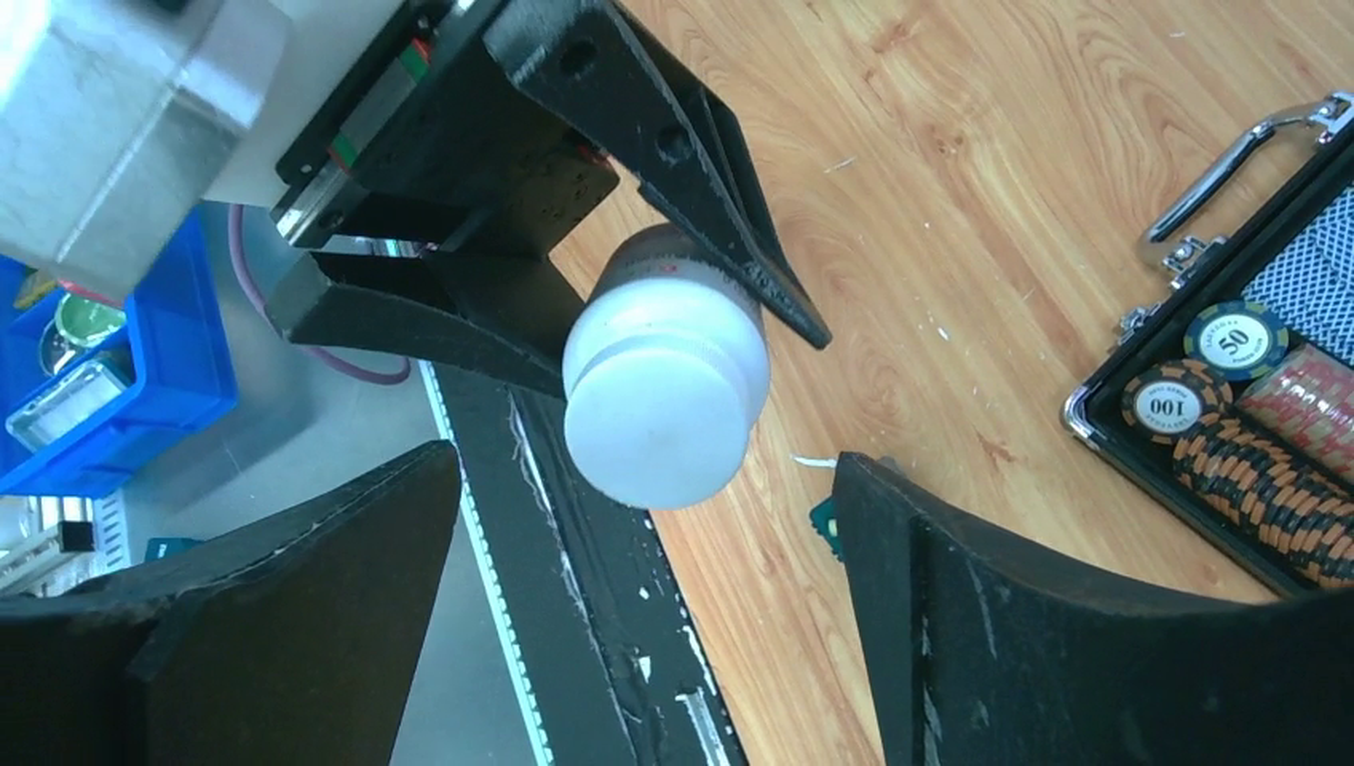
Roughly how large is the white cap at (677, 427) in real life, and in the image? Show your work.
Physical span ≈ 3.8 cm
Opposite edges: (570, 391), (746, 450)
Apparent span = √((746 − 570)² + (450 − 391)²) = 186 px
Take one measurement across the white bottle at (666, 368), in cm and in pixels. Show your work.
Physical span ≈ 6.0 cm
Opposite edges: (616, 500), (707, 265)
Apparent span = √((707 − 616)² + (500 − 265)²) = 252 px
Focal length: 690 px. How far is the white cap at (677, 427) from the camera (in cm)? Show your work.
Distance = focal length × physical span ÷ apparent span = 690 × 3.8 ÷ 186 = 14.1 cm
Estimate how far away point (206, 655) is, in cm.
7.1
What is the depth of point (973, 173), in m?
0.419
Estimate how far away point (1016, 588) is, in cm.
7.3
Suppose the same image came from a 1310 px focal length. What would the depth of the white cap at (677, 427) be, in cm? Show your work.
Distance = focal length × physical span ÷ apparent span = 1310 × 3.8 ÷ 186 = 26.8 cm
